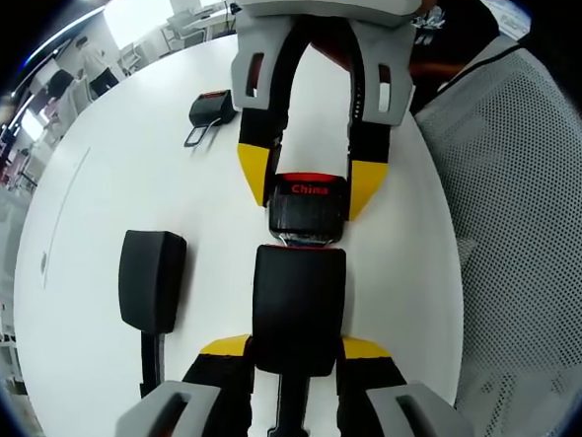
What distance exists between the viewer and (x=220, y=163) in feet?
0.58

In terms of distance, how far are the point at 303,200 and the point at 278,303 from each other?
62 mm

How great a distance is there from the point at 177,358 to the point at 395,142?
265mm

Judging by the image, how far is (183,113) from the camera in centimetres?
22.1

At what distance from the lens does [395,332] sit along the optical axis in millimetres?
113

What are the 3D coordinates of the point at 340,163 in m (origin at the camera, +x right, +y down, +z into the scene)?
(0.042, -0.047, 0.169)

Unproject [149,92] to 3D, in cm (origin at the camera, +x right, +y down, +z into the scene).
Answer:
(-27.0, -25.1, 28.0)

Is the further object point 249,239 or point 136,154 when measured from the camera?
point 136,154

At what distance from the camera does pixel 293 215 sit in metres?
0.13

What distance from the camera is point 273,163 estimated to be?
129 mm

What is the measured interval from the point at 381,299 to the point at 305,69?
296 mm

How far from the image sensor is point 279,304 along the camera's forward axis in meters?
0.10

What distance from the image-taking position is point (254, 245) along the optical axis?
5.70 inches

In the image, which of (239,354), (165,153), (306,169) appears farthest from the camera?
(165,153)

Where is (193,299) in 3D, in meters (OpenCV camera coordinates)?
(-0.070, 0.057, 0.131)

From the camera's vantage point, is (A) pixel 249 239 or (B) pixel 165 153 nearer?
(A) pixel 249 239

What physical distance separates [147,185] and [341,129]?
202mm

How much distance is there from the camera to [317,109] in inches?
7.90

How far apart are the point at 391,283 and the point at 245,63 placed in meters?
0.17

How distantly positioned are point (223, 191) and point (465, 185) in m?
0.22

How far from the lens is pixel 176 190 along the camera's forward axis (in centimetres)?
17.0

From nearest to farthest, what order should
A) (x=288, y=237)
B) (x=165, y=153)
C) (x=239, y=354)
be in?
(x=239, y=354), (x=288, y=237), (x=165, y=153)
